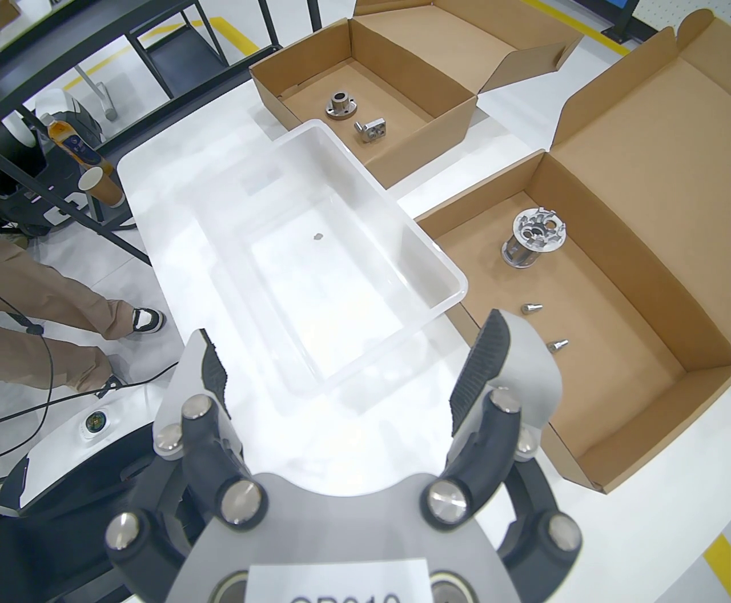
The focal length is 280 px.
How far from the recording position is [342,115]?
468mm

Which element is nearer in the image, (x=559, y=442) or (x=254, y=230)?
(x=559, y=442)

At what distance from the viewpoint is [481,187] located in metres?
0.329

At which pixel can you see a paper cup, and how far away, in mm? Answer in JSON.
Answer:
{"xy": [101, 185], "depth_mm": 679}

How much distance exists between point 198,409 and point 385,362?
0.272m

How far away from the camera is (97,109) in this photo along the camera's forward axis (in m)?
1.606

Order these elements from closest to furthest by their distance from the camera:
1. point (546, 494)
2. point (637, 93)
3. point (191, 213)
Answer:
point (546, 494) < point (637, 93) < point (191, 213)

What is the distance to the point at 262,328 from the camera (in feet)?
1.188

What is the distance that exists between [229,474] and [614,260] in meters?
0.434

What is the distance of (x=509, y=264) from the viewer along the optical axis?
1.166 ft

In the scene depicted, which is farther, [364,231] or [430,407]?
[364,231]

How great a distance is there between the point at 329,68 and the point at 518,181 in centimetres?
43.8

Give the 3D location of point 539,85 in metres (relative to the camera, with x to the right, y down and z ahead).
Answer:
(0.921, -1.093, 1.308)

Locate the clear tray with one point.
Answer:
(451,285)

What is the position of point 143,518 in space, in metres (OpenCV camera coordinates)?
(-0.051, 0.052, 0.061)

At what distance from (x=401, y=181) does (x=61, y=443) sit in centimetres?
91.3

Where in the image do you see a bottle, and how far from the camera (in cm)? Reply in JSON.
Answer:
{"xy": [69, 140], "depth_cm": 72.4}

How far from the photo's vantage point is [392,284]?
1.200ft

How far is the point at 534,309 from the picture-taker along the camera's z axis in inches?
12.92

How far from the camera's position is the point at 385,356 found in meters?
0.337
